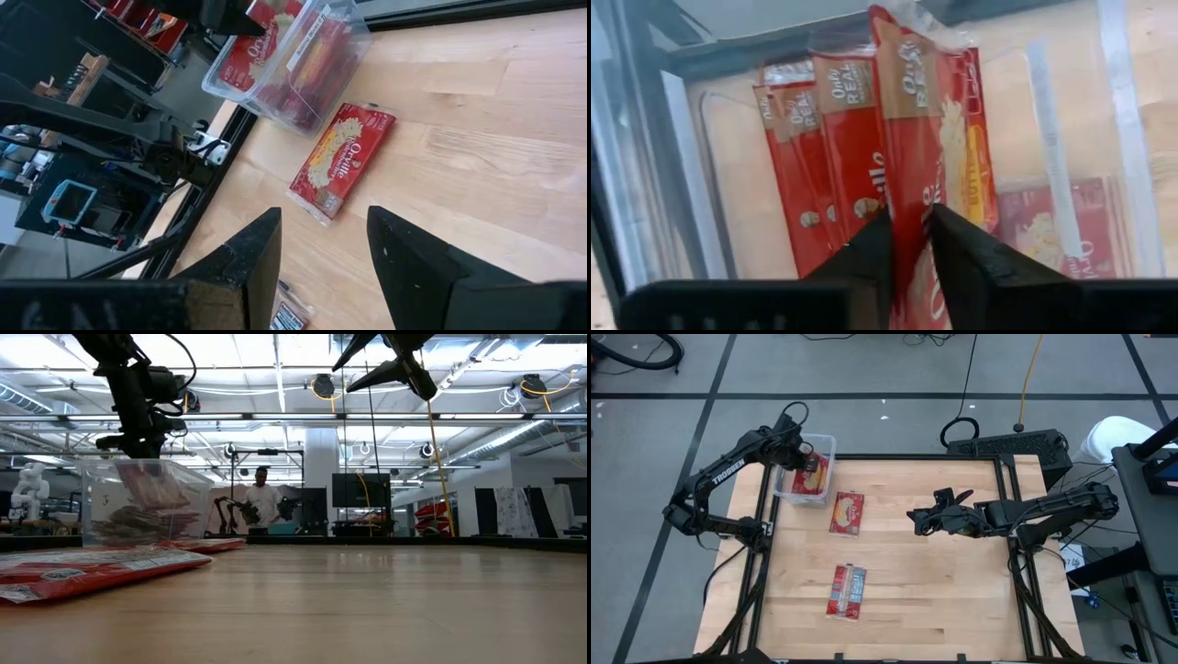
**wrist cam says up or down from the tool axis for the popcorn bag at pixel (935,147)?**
up

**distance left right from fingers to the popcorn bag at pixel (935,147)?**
right by 0.007 m

